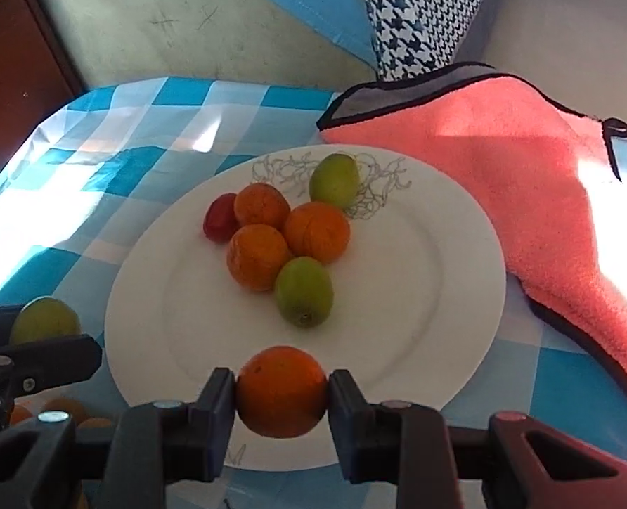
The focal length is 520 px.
Need depth of the spot at (164, 164) from the camera.

38.3 cm

Need depth of the spot at (190, 441) from the camera.

9.2 cm

Need depth of the spot at (513, 114) from the camera.

28.8 cm

Need depth of the spot at (262, 245) from the camera.

25.7 cm

Need depth of the spot at (624, 274) from the camera.

21.2 cm

Need depth of the spot at (597, 350) from the camera.

20.9 cm

Work out how far the spot at (136, 85) is from the camera's viewpoint.

46.8 cm

